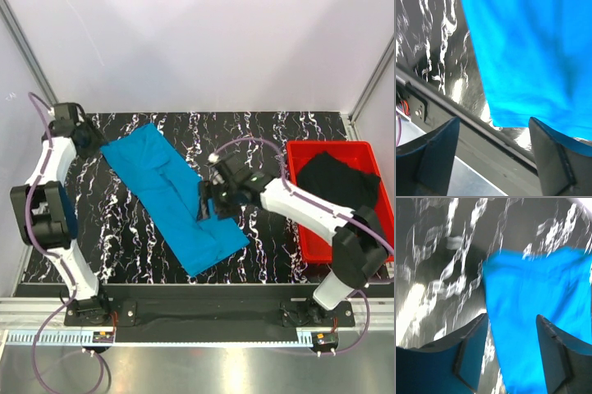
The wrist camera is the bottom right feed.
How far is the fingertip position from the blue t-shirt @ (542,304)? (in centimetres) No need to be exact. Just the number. 17
